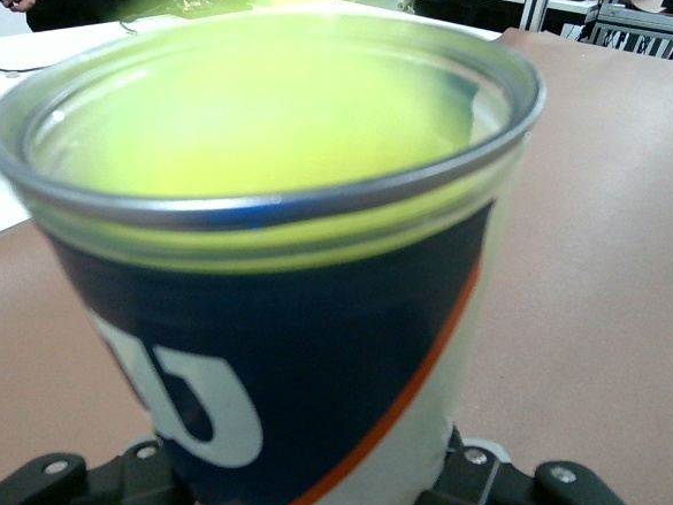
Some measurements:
**Question:** Quick one: depth of the surface at (571, 346)?
**Answer:** 0.295 m.

**Question:** Estimate the camera's range to the surface at (357, 288).
**Answer:** 0.061 m.

**Question:** Tell me the distance from the viewpoint to the can at (326, 358).
**Answer:** 0.065 m.

**Question:** For the surface at (5, 402) and the surface at (501, 175), whose distance to the camera is larger?
**Answer:** The surface at (5, 402).

**Question:** What's the z-distance of the surface at (437, 30) from the camera?
**Answer:** 0.109 m.

**Question:** Give the depth of the surface at (313, 45) relative to the camera.
**Answer:** 0.128 m.

